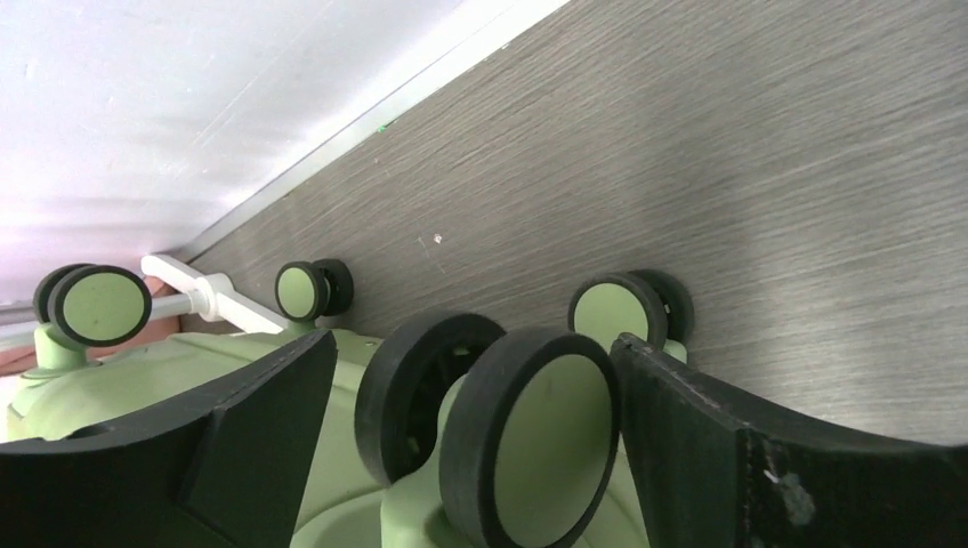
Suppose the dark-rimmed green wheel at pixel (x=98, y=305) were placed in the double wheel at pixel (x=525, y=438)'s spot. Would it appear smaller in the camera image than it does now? no
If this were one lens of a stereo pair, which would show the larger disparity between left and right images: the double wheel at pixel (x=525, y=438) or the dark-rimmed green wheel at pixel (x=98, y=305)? the double wheel
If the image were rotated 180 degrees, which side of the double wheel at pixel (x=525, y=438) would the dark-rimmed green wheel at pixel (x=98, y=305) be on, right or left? right
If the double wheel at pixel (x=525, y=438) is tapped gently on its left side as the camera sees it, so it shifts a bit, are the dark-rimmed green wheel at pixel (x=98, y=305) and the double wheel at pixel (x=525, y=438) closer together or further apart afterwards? further apart
